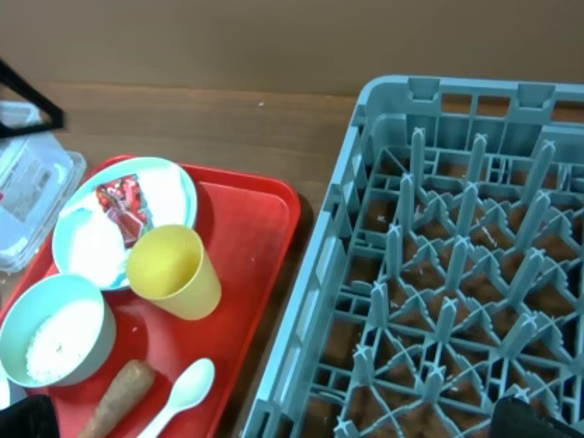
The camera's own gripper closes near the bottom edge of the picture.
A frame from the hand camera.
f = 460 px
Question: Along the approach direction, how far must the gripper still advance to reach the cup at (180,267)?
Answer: 0.328 metres

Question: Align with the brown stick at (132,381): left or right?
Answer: Left

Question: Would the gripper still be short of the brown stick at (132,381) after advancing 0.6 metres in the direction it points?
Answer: No

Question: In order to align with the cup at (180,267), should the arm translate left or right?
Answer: Left

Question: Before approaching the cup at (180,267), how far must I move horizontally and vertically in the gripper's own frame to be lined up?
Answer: 0.093 metres to the left / 0.128 metres down

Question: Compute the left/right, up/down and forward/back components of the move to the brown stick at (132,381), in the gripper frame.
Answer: 0.132 metres to the left / 0.212 metres down / 0.260 metres forward

